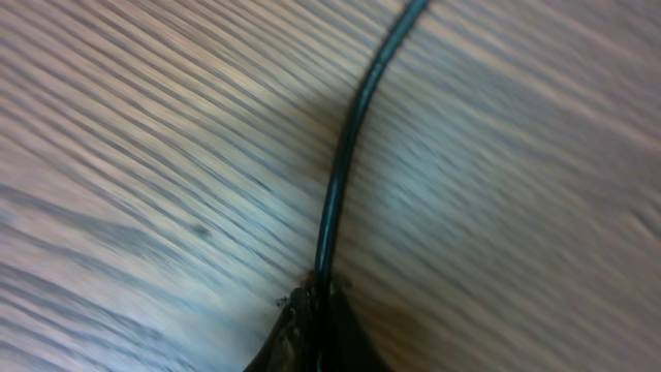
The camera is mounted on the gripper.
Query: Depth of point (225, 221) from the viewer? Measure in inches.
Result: 3.9 inches, roughly.
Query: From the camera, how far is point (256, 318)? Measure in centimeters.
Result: Roughly 10.0 centimeters.
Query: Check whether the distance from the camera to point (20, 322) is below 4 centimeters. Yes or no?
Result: no
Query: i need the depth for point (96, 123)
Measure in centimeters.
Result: Depth: 9.9 centimeters.
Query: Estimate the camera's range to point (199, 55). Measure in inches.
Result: 3.9 inches, roughly.
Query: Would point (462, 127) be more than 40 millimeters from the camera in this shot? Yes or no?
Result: yes
